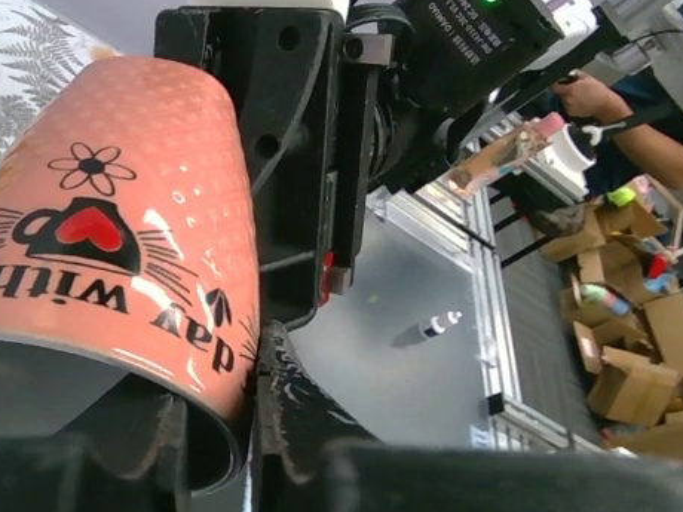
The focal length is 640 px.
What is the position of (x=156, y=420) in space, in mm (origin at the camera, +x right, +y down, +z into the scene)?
(-24, 22, 82)

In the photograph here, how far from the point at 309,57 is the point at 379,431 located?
25.06 inches

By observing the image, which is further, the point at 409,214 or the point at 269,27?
the point at 409,214

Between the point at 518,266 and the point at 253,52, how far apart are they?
121.89 inches

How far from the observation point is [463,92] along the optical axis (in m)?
0.27

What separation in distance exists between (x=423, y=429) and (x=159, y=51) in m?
0.70

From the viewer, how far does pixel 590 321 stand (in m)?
3.30

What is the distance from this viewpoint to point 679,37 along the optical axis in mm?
999

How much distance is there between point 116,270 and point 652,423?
3.30 m

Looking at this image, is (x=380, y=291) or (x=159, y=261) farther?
(x=380, y=291)

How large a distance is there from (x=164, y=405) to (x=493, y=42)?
21.2cm

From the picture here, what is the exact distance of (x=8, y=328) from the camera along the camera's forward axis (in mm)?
85

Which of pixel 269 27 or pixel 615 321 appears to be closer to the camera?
pixel 269 27

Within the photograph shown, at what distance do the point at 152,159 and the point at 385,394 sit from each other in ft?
2.35

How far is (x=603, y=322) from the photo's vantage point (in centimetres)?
331.0

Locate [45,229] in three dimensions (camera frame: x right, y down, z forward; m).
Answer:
(-0.049, -0.004, 0.099)

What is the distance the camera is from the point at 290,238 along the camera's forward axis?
0.21m

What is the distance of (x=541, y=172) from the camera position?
4.834 feet

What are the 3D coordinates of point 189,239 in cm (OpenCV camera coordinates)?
(-2.7, -0.3, 11.0)

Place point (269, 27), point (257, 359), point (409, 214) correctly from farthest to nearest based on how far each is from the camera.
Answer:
point (409, 214) > point (269, 27) > point (257, 359)

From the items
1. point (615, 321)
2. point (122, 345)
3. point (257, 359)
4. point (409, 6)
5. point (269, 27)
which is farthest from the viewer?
point (615, 321)

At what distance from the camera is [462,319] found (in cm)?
101.0

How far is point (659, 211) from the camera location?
4.04 m
